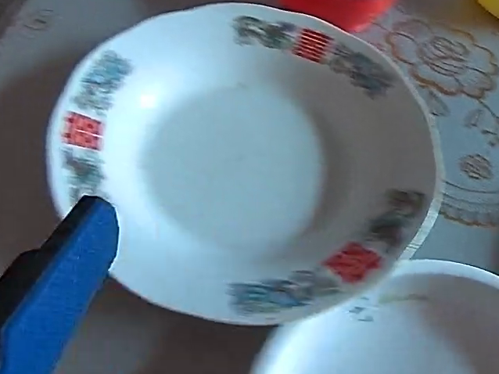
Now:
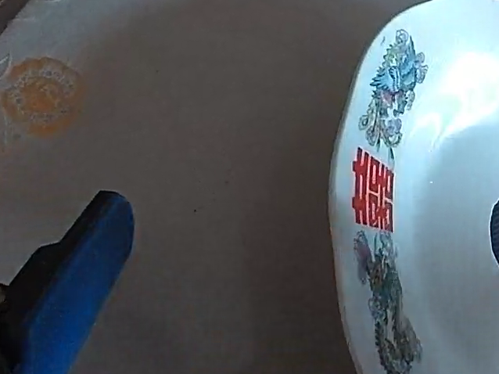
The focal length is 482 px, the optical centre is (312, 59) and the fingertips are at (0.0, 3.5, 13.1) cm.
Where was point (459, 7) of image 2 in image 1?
[159, 23]
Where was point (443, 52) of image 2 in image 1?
[149, 53]
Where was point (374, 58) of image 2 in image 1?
[83, 69]
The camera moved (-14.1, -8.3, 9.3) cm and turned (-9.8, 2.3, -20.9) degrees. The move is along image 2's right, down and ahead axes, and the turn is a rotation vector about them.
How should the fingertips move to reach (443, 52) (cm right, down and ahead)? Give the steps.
Same point in image 1: (149, 53)
Lens distortion: small
Corrected for the turn = (149, 53) rotated by (9.8, -2.3, 20.9) degrees = (151, -94)
Parallax in x = 151 − 443 = -292 px
Pixels from centre = 151 − 312 = -161 px
Depth = (focal length × move right − pixels from centre × move ahead) / parallax = (482 × (-14.1) − (-161) × 9.3) / (-292) = (-6796.2 − (-1497.3)) / (-292) = -5298.9 / (-292) = 18.1 cm
Right of the camera ≈ 5.1 cm
Down from the camera ≈ -0.3 cm
From the fingertips = (right, down, depth) − fingertips = (5.1, -0.3, 18.1) − (0.0, 3.5, 13.1) = (5.1, -3.8, 5.0) cm
Between the fingers? no
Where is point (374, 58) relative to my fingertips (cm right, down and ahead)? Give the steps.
Same point in image 1: (83, 69)
Lens distortion: too large to triangulate
Depth ≈ 14.4 cm
Right of the camera = (x − centre x) × depth / focal length = (374 − 312) × 14.4 / 482 = 1.9 cm
Down from the camera = (y − centre y) × depth / focal length = (58 − 59) × 14.4 / 482 = 0.0 cm
From the fingertips = (right, down, depth) − fingertips = (1.9, 0.0, 14.4) − (0.0, 3.5, 13.1) = (1.9, -3.5, 1.3) cm
Between the fingers? no
